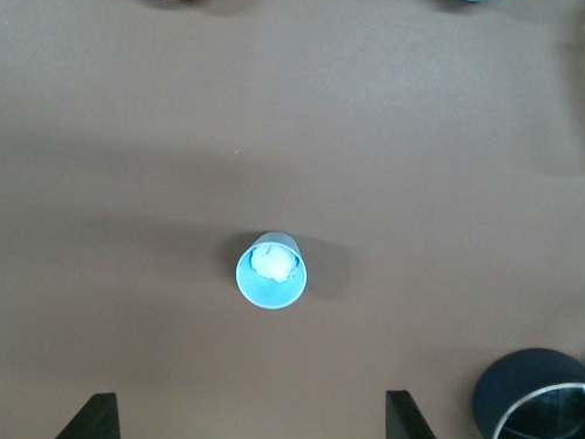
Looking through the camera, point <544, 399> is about 53cm away.
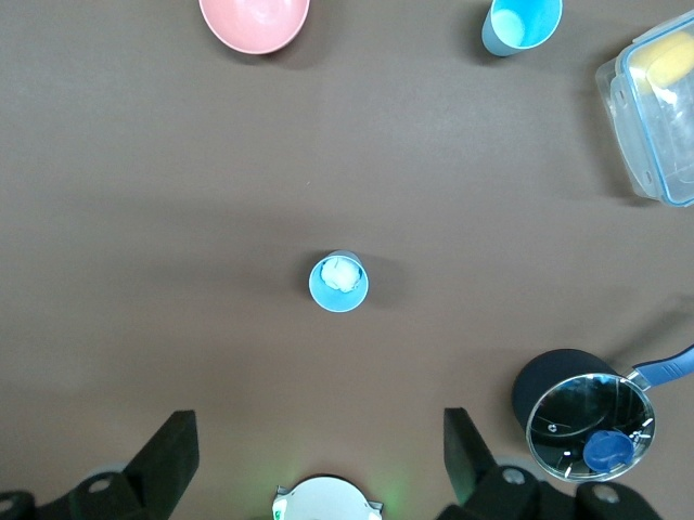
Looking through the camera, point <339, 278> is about 60cm away.
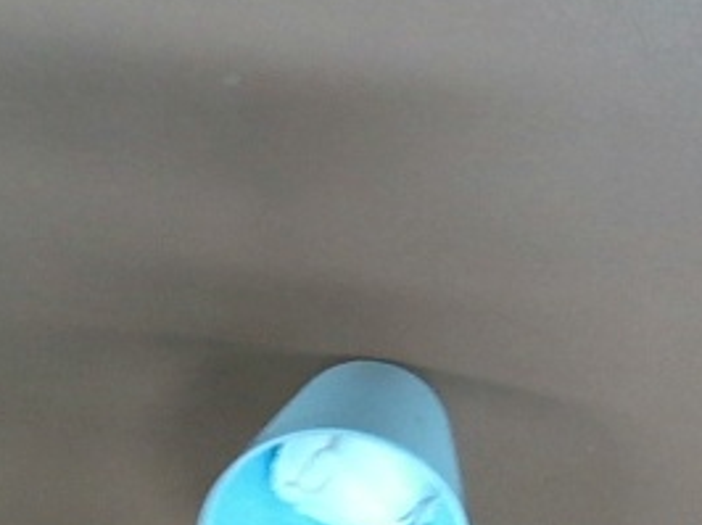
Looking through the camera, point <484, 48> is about 33cm away.
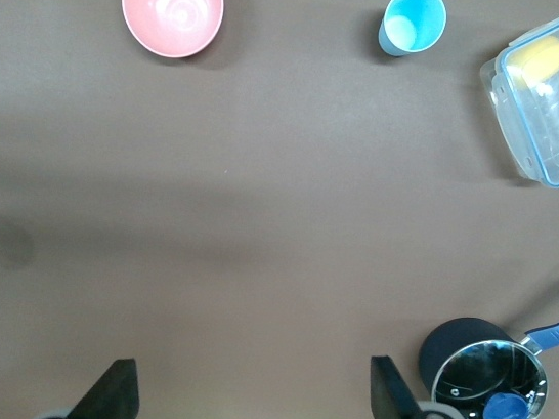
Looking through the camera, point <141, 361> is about 68cm away.
